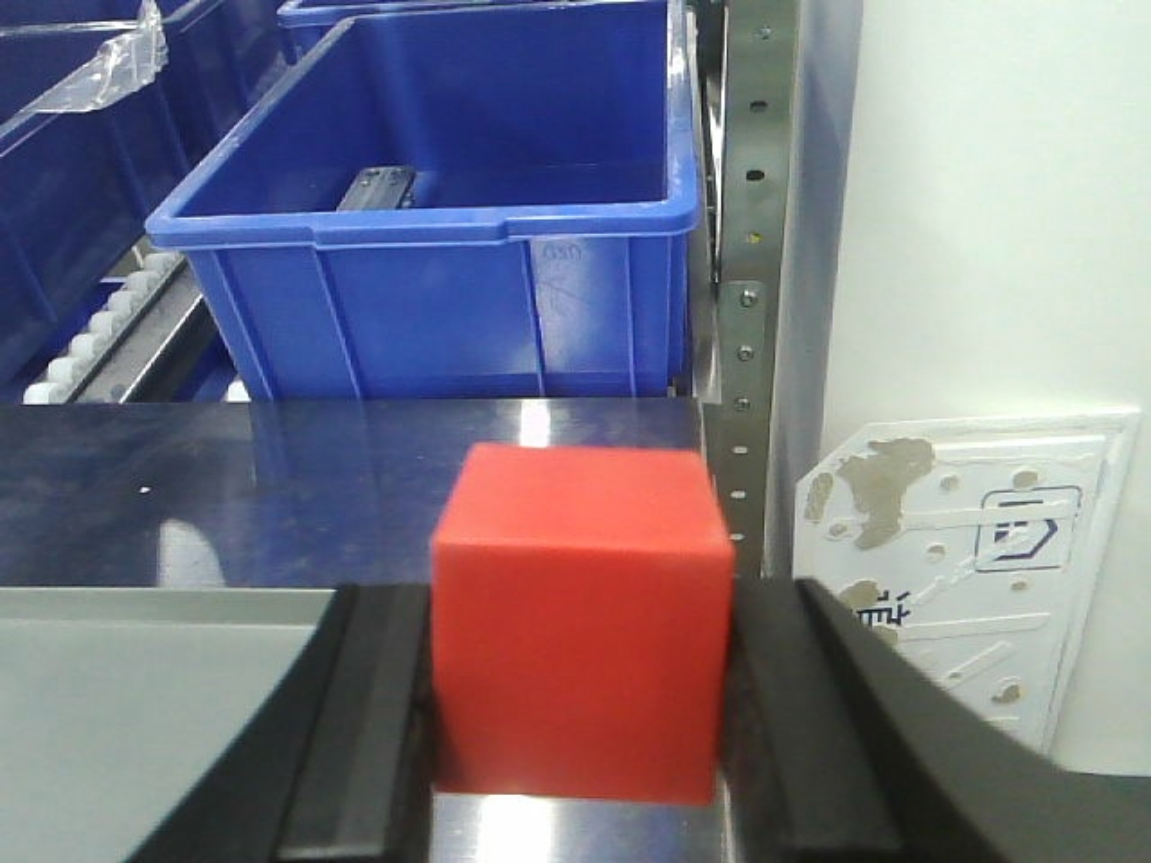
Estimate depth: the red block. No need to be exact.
Roughly 10 centimeters from the viewpoint.
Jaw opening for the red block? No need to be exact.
It measures about 3 centimeters.
